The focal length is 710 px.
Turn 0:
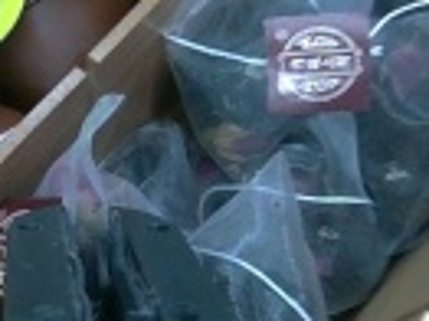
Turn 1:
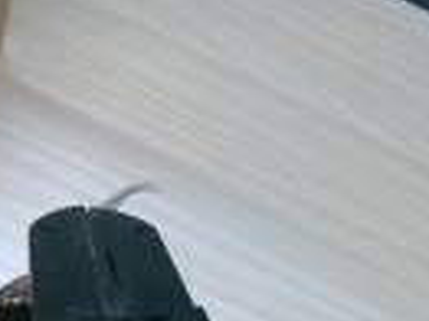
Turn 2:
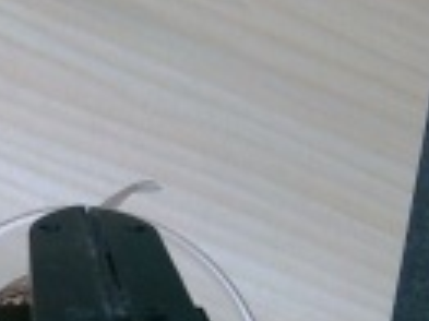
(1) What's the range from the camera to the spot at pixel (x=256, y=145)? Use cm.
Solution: 29.4
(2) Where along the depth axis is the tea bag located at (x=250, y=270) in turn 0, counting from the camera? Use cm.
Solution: 12.3
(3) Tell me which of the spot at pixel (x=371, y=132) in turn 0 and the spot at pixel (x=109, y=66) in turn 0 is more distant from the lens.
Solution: spot at pixel (x=371, y=132) in turn 0
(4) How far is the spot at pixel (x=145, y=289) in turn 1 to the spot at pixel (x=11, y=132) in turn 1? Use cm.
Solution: 25.4
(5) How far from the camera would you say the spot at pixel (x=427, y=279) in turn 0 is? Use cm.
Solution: 13.3
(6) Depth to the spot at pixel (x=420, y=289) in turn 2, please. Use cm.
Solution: 115.5
